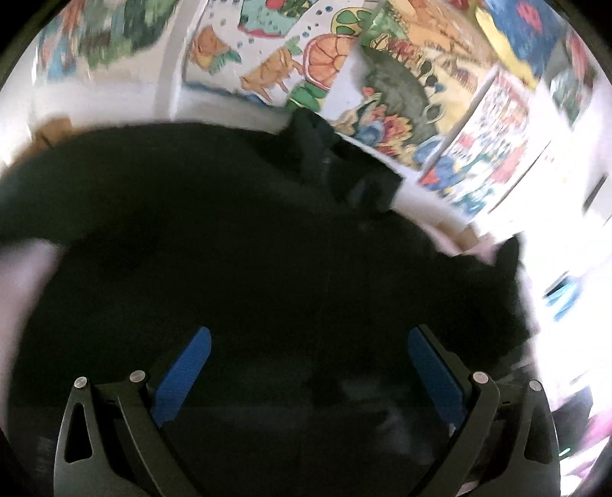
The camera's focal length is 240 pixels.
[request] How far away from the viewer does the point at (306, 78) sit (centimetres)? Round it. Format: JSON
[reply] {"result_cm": 31}
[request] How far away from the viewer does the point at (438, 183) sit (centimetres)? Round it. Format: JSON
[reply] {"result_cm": 53}
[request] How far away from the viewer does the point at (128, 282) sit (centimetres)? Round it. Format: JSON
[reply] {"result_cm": 17}
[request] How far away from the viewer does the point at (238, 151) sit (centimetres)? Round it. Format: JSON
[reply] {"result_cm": 29}
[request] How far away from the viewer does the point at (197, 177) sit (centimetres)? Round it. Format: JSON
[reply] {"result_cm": 24}
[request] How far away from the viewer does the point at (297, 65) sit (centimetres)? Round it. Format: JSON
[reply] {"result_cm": 29}
